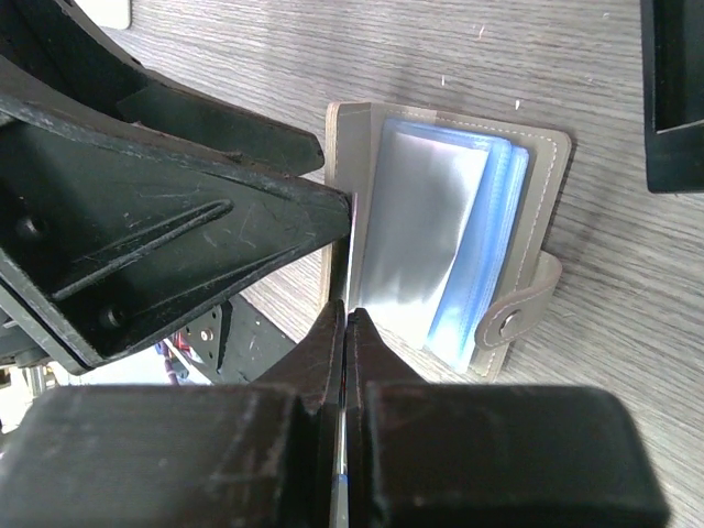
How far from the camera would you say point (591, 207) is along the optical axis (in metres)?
0.15

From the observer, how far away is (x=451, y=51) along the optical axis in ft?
0.57

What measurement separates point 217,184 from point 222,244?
0.02 metres

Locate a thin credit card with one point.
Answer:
(350,243)

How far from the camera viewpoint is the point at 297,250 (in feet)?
0.42

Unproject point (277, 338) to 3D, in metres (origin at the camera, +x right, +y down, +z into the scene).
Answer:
(-0.053, 0.052, 0.298)

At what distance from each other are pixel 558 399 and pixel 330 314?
10.1 cm

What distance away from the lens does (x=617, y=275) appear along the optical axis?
14.7 cm

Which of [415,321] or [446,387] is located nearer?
[446,387]

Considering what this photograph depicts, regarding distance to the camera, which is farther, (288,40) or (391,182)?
(288,40)

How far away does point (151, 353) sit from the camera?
1.529 ft

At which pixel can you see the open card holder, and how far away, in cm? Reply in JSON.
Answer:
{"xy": [429, 220], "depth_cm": 18.2}

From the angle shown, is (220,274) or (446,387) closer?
(446,387)

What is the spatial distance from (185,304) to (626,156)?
0.477ft

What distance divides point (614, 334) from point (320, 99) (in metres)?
0.17

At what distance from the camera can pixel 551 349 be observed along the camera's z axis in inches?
6.57

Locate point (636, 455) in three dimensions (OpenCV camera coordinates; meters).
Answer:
(0.021, 0.014, 0.032)

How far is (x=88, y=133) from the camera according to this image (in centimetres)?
9.5

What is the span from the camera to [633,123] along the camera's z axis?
0.445 ft
